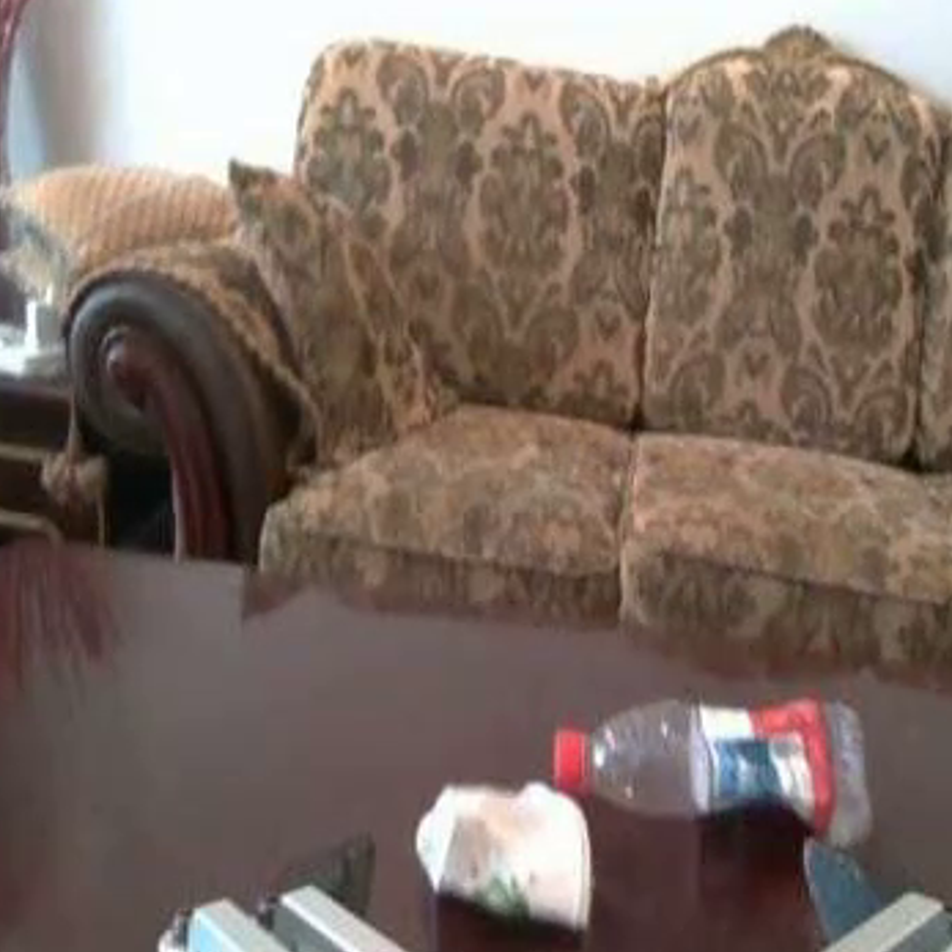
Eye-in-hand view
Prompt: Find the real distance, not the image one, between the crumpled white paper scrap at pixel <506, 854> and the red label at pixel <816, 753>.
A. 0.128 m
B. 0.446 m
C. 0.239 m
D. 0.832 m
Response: C.

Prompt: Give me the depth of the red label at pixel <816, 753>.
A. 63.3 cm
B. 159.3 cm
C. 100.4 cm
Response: A.

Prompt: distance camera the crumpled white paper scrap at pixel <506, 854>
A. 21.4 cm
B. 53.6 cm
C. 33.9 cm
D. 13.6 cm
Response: B.

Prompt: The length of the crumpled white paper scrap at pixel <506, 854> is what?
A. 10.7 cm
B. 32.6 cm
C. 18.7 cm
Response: A.

